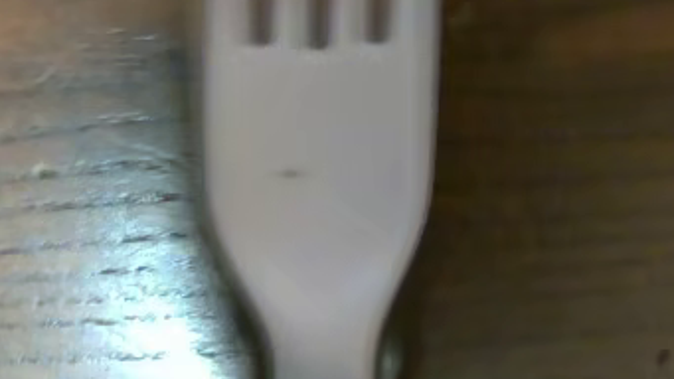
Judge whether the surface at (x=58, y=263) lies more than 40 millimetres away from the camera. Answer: Yes
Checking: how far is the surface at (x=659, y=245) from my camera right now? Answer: 8.1 centimetres, roughly.
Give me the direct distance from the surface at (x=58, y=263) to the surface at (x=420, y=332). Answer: It's about 5.1 centimetres.
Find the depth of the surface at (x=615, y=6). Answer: About 7.2 centimetres from the camera.
